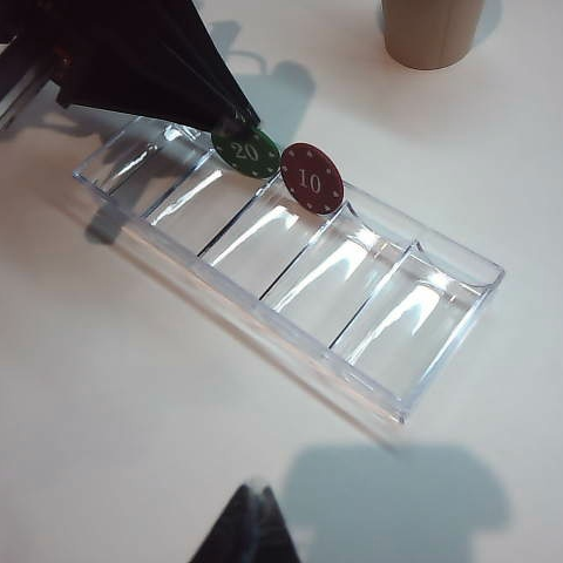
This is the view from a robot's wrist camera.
Input: In the image from the wrist camera, what shift lines the gripper up on the paper cup in mm? Answer in JSON. Positive means left and up.
Output: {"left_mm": -72, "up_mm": 45}
Input: How far to the side of the end effector does the tray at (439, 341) lie in mm? Answer in JSON. Positive means left.
Output: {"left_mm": -66}
Input: find the forward offset of the tray from the fingertips along the approach axis
In mm, please. Answer in JSON.
Output: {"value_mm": 128}
Input: From this vantage point, how far off is the paper cup in mm? Answer in JSON.
Output: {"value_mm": 289}
